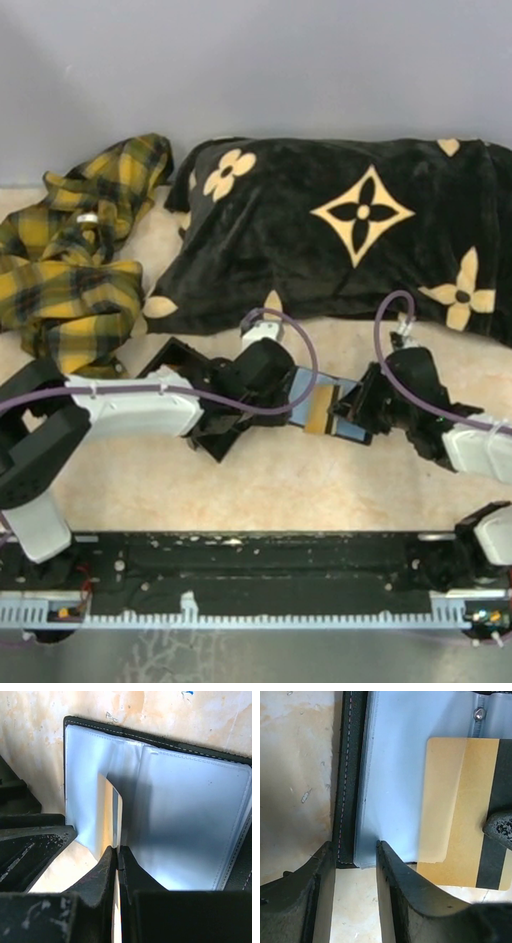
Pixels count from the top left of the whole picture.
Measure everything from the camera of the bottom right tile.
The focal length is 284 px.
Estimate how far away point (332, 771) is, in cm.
14.3
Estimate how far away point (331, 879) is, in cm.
12.6
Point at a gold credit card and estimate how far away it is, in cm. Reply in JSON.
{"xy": [465, 805], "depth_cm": 15.3}
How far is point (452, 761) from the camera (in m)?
0.147
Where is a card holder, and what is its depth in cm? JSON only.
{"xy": [400, 785], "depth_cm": 14.5}
